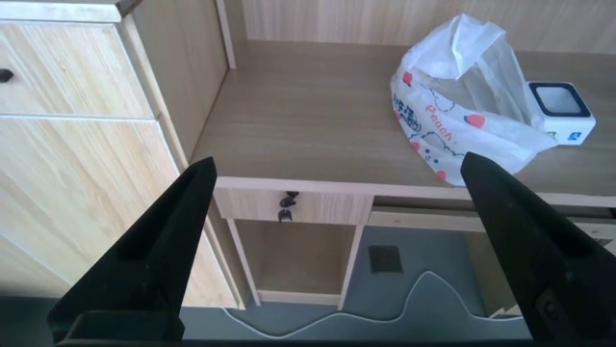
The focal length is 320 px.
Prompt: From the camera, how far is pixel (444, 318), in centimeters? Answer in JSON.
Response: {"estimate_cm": 101}

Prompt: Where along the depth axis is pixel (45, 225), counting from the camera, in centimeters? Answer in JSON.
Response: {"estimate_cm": 64}

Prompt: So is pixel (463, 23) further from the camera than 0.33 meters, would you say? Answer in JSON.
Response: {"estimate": true}

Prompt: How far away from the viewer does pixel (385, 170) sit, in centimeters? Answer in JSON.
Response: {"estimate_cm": 51}

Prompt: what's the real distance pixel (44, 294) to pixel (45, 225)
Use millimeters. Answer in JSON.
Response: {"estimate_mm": 543}

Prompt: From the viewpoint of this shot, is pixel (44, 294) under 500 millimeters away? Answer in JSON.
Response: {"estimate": false}

